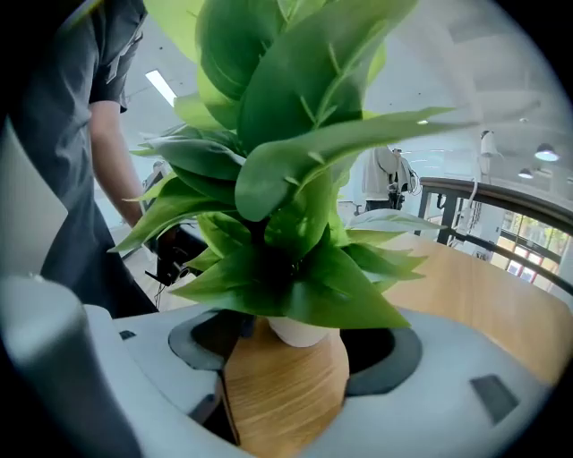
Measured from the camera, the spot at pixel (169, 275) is 6 in away.
